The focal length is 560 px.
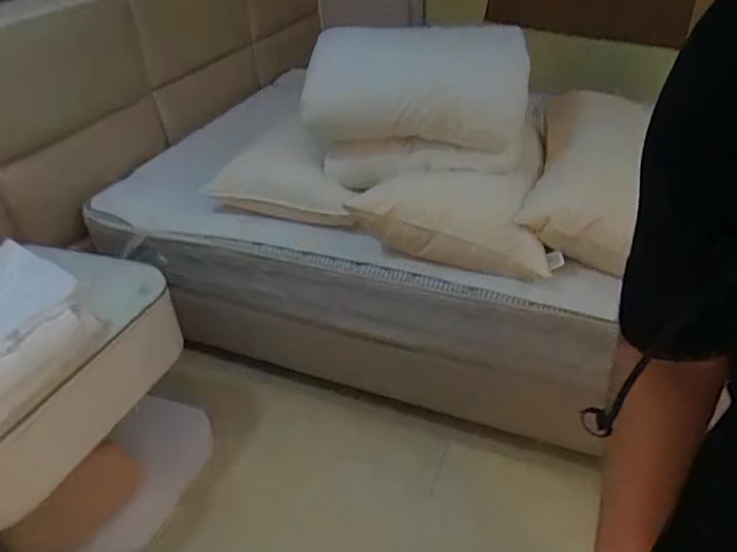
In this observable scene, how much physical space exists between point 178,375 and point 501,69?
1312 mm

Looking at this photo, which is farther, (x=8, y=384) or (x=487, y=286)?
(x=487, y=286)

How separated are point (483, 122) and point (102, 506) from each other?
4.381 feet

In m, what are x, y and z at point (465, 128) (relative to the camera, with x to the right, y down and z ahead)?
(0.233, -0.356, 1.353)

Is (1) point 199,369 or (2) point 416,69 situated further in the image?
(1) point 199,369

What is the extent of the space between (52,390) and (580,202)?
1134 mm

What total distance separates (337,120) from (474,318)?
565 mm

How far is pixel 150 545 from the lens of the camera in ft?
4.538

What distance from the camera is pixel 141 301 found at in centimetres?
121.6

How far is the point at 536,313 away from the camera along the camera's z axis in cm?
122.4

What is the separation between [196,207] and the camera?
5.099 feet

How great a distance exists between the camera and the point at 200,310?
1715mm

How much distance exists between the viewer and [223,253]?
4.997 ft

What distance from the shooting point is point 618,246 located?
1.181 m

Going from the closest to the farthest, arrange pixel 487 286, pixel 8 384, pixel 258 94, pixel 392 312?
pixel 8 384 → pixel 487 286 → pixel 392 312 → pixel 258 94

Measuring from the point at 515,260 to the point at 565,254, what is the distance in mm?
111

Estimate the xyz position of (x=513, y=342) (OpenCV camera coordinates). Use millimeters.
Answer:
(334, 154, 1290)

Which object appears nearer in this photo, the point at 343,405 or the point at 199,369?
the point at 343,405

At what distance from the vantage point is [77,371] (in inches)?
40.80

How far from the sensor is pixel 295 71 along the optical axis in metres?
2.485

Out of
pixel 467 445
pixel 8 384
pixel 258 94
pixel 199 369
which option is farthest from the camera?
pixel 258 94

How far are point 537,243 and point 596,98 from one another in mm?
614

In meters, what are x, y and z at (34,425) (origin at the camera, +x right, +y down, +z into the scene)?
(-0.586, 0.262, 0.983)
